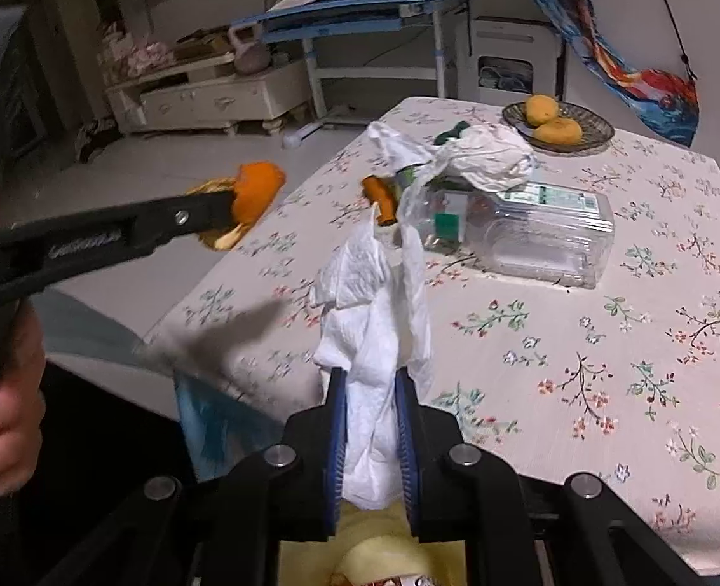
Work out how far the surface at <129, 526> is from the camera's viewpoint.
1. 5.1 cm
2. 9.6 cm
1.
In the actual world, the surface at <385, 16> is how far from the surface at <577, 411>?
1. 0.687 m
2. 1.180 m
2.
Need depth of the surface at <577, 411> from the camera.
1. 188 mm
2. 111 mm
1.
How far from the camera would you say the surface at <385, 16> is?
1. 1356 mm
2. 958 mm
2.
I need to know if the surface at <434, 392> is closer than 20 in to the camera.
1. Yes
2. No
1.
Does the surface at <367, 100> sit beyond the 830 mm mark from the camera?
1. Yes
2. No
1.
